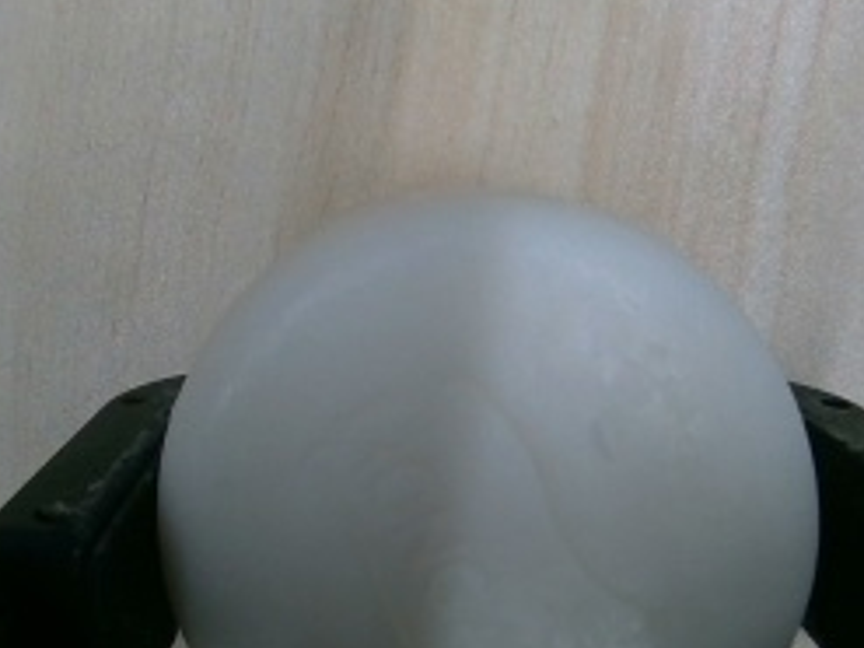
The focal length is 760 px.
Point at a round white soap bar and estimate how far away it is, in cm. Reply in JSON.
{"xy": [491, 495], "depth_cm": 6.5}
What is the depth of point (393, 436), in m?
0.065
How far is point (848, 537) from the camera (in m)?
0.077
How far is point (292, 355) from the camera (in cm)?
6.7
